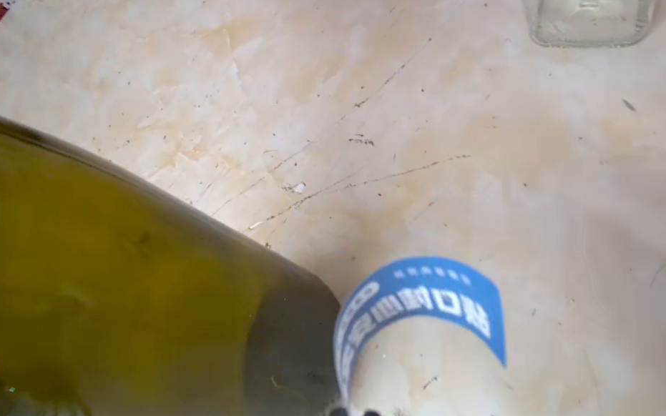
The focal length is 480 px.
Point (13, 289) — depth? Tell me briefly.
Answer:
The distance from the camera to point (13, 289) is 0.110 m.
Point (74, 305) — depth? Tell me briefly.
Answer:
The distance from the camera to point (74, 305) is 0.120 m.
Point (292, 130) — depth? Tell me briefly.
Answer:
The distance from the camera to point (292, 130) is 0.298 m.
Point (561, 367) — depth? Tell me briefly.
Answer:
The distance from the camera to point (561, 367) is 0.195 m.
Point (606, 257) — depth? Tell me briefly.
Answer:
The distance from the camera to point (606, 257) is 0.199 m.
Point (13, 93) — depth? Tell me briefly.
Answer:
The distance from the camera to point (13, 93) is 0.486 m.
